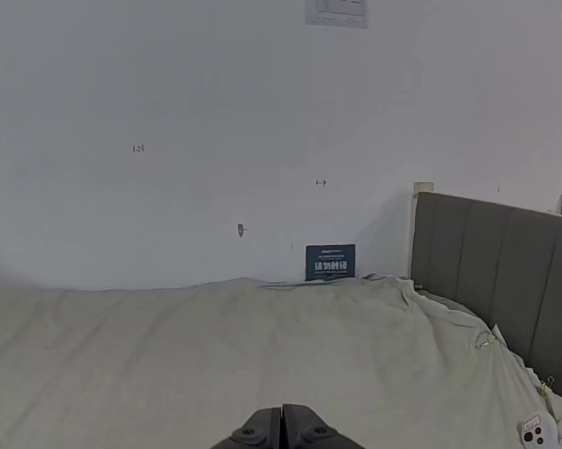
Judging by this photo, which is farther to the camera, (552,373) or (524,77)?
(524,77)

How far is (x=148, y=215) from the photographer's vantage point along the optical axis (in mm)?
1167

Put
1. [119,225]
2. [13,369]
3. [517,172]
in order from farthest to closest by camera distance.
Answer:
[517,172], [119,225], [13,369]

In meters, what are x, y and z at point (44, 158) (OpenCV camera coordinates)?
(-0.838, -0.249, 1.096)

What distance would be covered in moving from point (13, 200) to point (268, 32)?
43.00 inches

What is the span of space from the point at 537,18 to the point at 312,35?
42.71 inches

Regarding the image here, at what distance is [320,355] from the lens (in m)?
0.680

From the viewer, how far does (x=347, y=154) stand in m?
1.210

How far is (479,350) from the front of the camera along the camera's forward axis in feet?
2.060

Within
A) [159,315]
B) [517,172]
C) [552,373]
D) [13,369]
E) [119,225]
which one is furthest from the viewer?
[517,172]

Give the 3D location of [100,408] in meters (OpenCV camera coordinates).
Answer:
(-0.301, 0.298, 0.495)

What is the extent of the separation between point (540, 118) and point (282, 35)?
113.3 cm

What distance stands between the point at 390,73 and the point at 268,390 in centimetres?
110.2

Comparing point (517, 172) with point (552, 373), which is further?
point (517, 172)

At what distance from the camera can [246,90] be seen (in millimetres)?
1144

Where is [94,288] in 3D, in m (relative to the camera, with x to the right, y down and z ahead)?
(-0.673, 0.220, 1.179)

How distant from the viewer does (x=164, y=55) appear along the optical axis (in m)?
1.095

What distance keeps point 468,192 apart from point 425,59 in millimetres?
529

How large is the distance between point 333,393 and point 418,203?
30.46 inches

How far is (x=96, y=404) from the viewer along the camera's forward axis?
0.504 m

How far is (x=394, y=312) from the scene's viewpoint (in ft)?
2.850

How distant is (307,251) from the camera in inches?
48.90

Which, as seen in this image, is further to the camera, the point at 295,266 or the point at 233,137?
the point at 295,266
